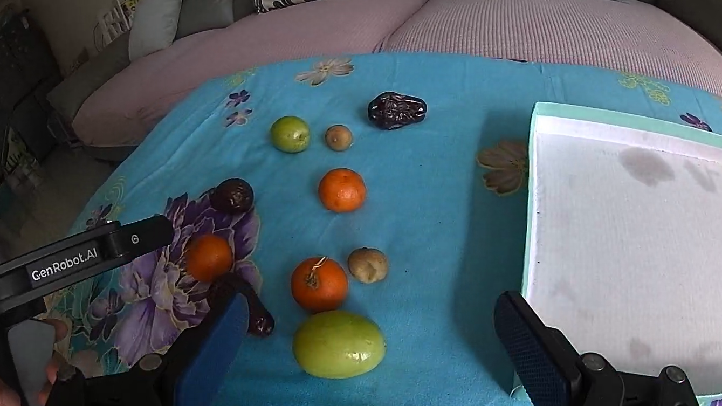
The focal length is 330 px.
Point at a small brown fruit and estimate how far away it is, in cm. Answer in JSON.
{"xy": [367, 263], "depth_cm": 20.1}
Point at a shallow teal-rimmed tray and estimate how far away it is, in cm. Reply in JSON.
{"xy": [535, 210], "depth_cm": 19.7}
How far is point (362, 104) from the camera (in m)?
0.36
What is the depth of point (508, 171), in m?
0.25
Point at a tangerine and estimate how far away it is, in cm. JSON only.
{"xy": [318, 283], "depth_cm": 19.0}
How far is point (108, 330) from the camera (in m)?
0.21
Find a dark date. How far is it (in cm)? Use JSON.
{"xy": [397, 110], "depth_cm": 30.2}
